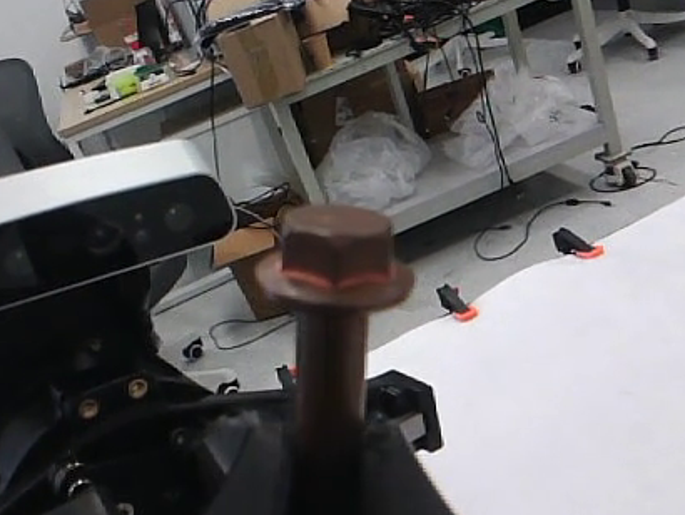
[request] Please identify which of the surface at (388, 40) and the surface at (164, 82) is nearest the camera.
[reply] surface at (388, 40)
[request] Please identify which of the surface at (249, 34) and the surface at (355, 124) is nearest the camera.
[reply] surface at (249, 34)
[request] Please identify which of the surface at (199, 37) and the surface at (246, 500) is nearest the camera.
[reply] surface at (246, 500)
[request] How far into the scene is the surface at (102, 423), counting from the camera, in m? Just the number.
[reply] 0.21
